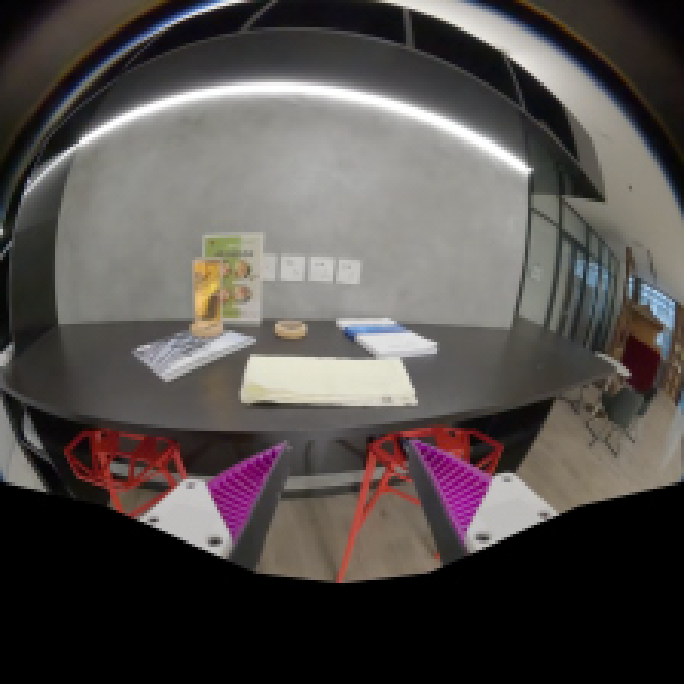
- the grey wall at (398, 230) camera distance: 94.9 cm
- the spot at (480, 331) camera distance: 110.6 cm
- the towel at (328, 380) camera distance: 54.9 cm
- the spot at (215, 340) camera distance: 69.7 cm
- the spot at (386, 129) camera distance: 79.3 cm
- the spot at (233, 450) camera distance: 128.3 cm
